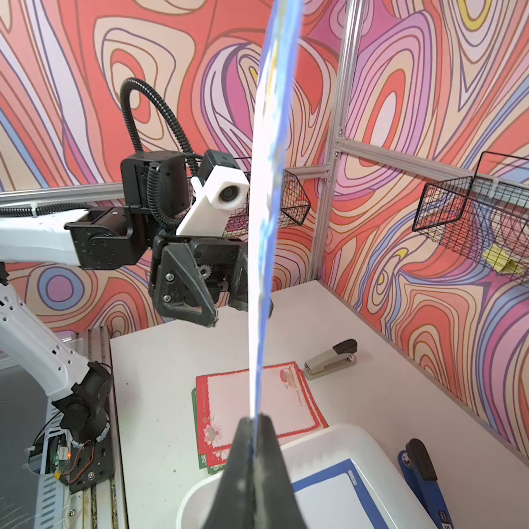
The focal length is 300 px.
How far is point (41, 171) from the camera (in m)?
0.632
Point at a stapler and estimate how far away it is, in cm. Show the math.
Position in the image: (330, 357)
Edge pixels: (303, 372), (356, 349)
Span in the image = sqrt((356 - 303)**2 + (372 - 349)**2) = 58 px
Real span ~ 14.9 cm
Depth = focal length * real span / span in the image = 300 * 14.9 / 58 = 77.1 cm
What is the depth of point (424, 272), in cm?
77.1
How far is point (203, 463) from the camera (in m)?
0.556
